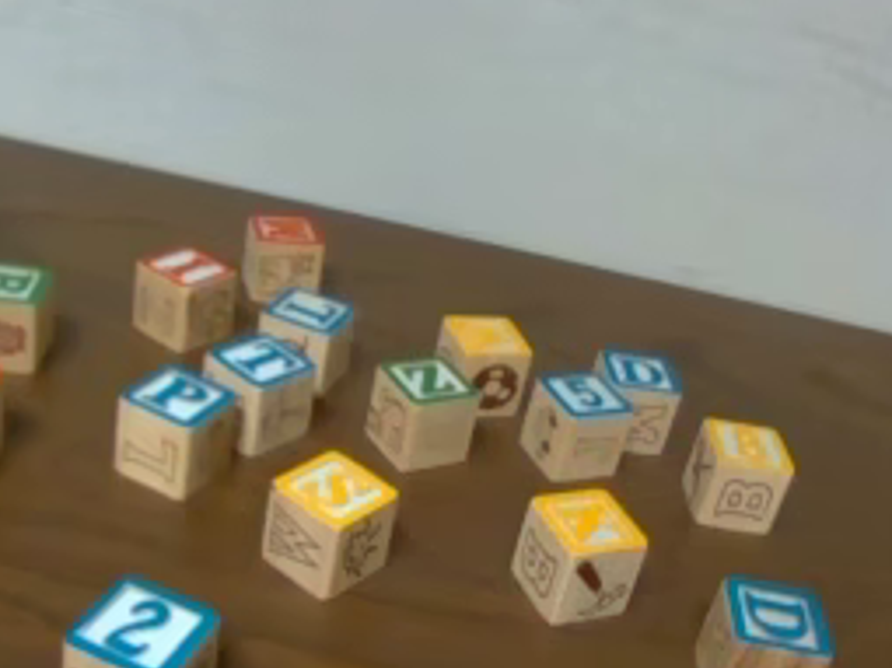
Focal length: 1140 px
Q: What's the minimum gripper opening that fits around the yellow-faced cube at pixel (330, 519)?
A: 38.9 centimeters
B: 18.6 centimeters
C: 8.9 centimeters
D: 4.3 centimeters
A: D: 4.3 centimeters
Q: Checking: how far is the yellow-faced cube at pixel (330, 519) from my camera right now?
A: 18.3 centimeters
B: 64.3 centimeters
C: 34.3 centimeters
D: 9.8 centimeters
A: C: 34.3 centimeters
